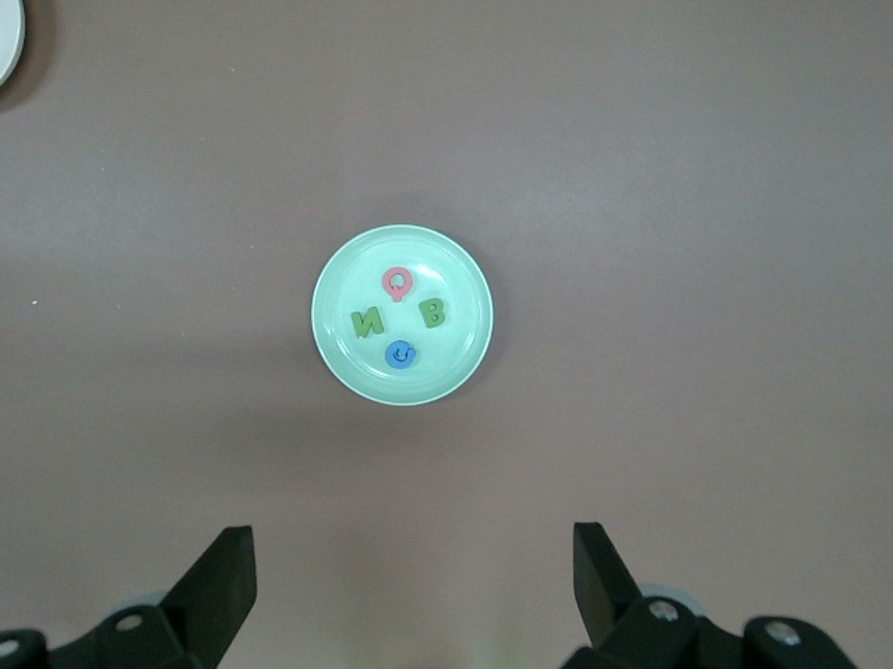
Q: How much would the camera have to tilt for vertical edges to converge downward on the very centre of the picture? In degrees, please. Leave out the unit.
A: 7
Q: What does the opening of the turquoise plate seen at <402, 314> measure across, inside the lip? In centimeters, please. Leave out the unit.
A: 18.6
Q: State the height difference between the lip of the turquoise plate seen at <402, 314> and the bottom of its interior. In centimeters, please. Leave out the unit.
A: 2.0
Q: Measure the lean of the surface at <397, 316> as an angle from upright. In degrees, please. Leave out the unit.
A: 90
